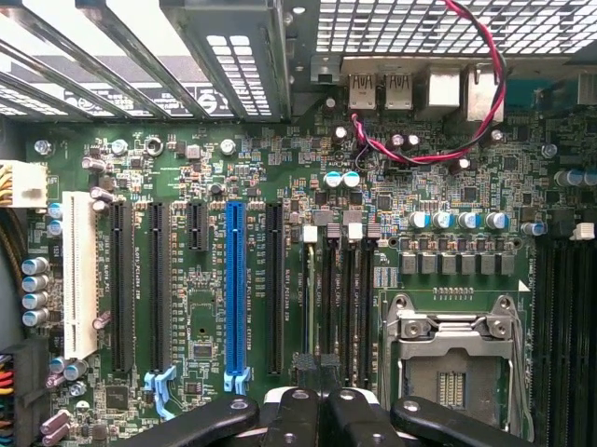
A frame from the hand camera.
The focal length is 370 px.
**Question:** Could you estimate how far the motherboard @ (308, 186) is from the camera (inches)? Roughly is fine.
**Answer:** Its depth is about 8 in.

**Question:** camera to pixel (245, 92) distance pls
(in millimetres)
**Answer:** Somewhere near 148 mm.

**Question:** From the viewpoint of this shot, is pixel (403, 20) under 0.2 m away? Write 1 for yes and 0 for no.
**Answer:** 1

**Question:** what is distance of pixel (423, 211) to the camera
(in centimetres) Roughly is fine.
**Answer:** Roughly 19 cm.

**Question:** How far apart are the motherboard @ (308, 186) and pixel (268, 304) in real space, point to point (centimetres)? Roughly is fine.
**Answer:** ~7 cm

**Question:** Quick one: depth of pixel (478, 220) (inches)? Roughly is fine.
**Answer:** The camera is 7 in from pixel (478, 220).

